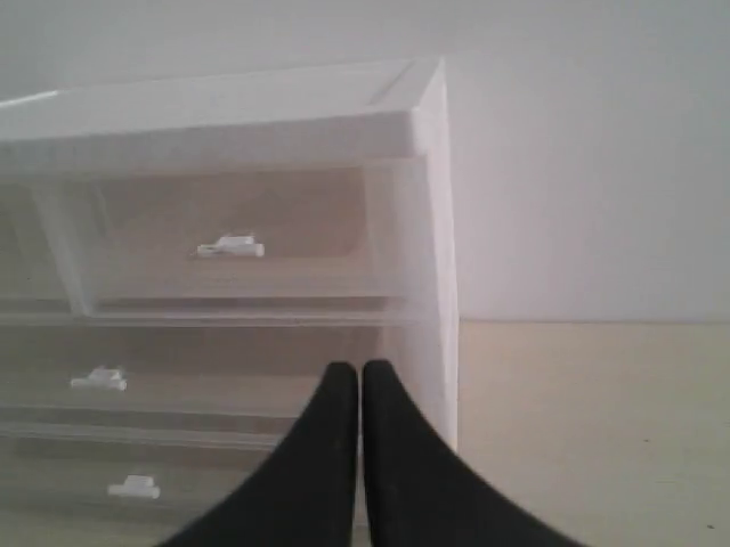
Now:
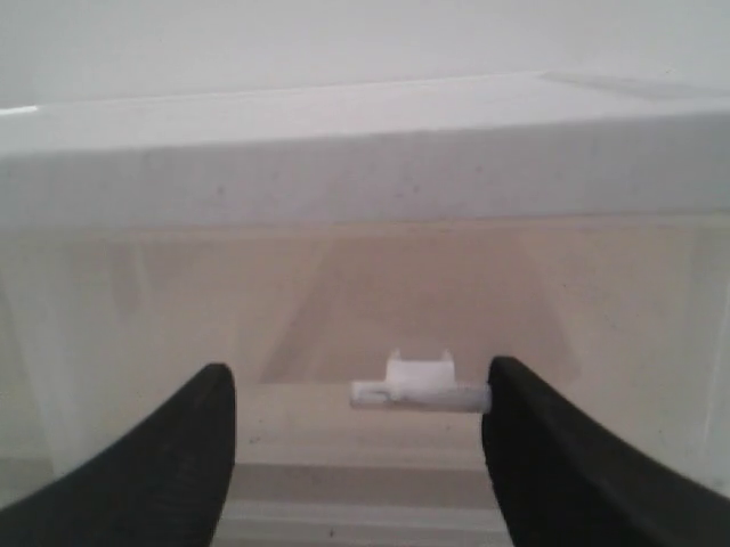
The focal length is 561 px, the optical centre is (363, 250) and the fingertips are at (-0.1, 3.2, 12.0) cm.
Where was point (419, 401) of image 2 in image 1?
[229, 252]
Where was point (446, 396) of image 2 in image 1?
[241, 248]
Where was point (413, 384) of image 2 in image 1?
[229, 245]
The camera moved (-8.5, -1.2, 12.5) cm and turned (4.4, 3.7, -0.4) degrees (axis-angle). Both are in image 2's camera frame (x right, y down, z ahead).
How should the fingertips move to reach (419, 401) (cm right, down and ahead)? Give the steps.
Same point in image 1: (229, 252)
Lens distortion: small
Corrected for the turn = (229, 252) rotated by (-4.4, -3.7, 0.4) degrees = (189, 295)
Disparity in x = 189 - 419 = -230 px
Pixels from centre = 189 - 363 = -174 px
Depth = (focal length × move right - pixels from centre × move ahead) / disparity = (561 × (-8.5) - (-174) × 12.5) / (-230) = (-4768.5 - (-2175)) / (-230) = -2593.5 / (-230) = 11.3 cm
Right of the camera = (x - centre x) × depth / focal length = (419 - 363) × 11.3 / 561 = 1.1 cm
Down from the camera = (y - centre y) × depth / focal length = (401 - 250) × 11.3 / 561 = 3.0 cm
From the fingertips = (right, down, depth) - fingertips = (1.1, 3.0, 11.3) - (-0.1, 3.2, 12.0) = (1.2, -0.2, -0.7) cm
Between the fingers? yes
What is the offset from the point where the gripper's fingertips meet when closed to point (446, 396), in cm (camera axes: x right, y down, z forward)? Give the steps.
Same point in image 1: (241, 248)
Lens distortion: small
Corrected for the turn = (241, 248) rotated by (-4.4, -3.7, 0.4) degrees = (202, 290)
Disparity in x = 202 - 446 = -244 px
Pixels from centre = 202 - 363 = -161 px
Depth = (focal length × move right - pixels from centre × move ahead) / disparity = (561 × (-8.5) - (-161) × 12.5) / (-244) = (-4768.5 - (-2012.5)) / (-244) = -2756 / (-244) = 11.3 cm
Right of the camera = (x - centre x) × depth / focal length = (446 - 363) × 11.3 / 561 = 1.7 cm
Down from the camera = (y - centre y) × depth / focal length = (396 - 250) × 11.3 / 561 = 2.9 cm
From the fingertips = (right, down, depth) - fingertips = (1.7, 2.9, 11.3) - (-0.1, 3.2, 12.0) = (1.8, -0.3, -0.7) cm
Between the fingers? yes
